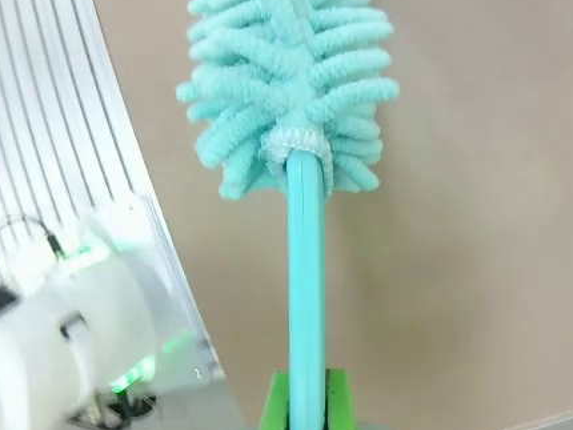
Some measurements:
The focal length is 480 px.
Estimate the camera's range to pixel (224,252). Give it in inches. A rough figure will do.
15 inches
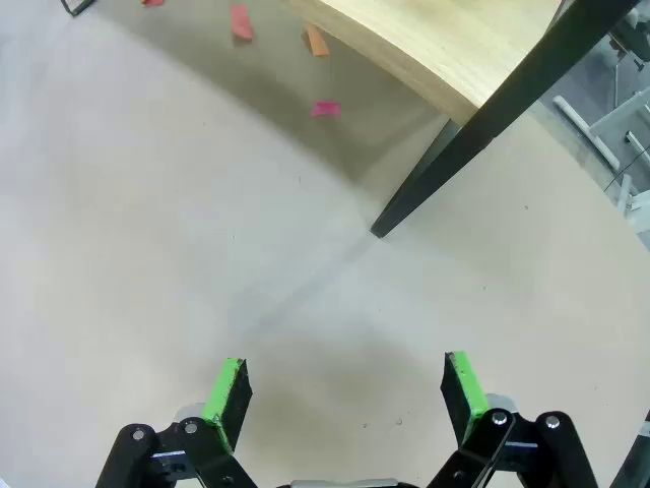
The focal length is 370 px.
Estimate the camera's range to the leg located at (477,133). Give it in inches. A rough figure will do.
5 inches
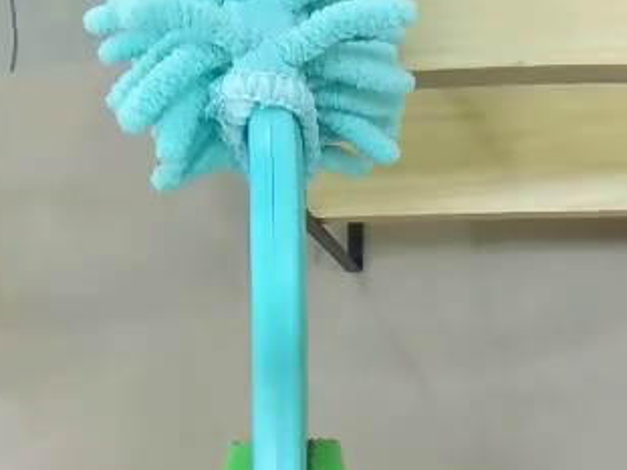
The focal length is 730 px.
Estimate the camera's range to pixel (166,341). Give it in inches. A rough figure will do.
23 inches
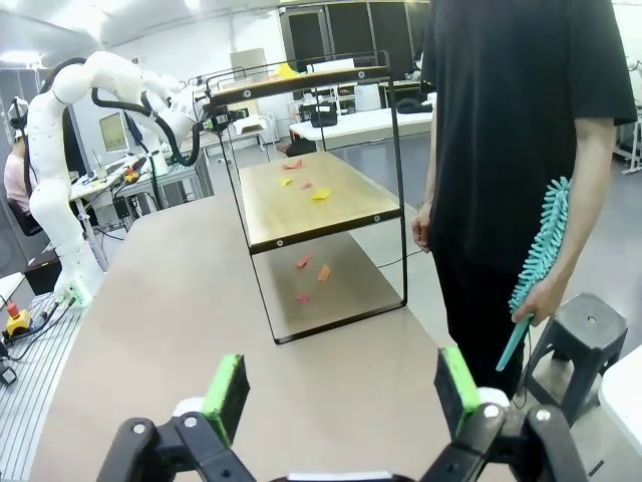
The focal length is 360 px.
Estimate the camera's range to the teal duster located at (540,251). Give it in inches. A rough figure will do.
23 inches
